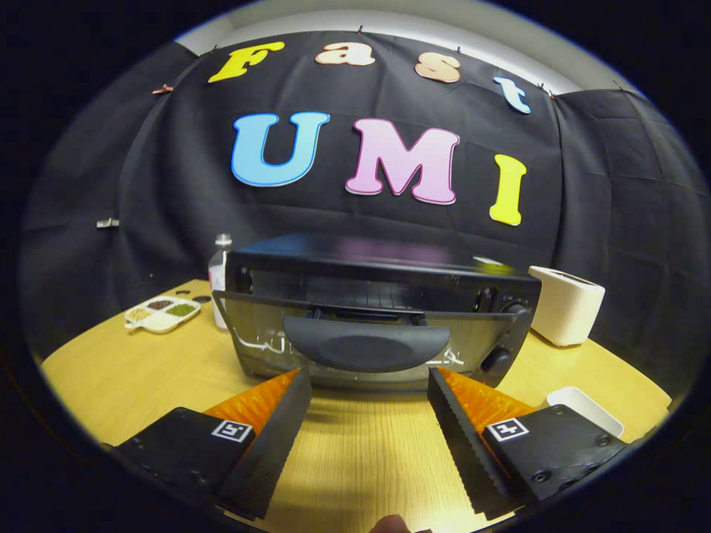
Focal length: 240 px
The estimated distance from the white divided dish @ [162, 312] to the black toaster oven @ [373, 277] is 18 inches.
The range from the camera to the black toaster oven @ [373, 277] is 7 inches.
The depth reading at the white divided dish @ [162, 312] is 14 inches.
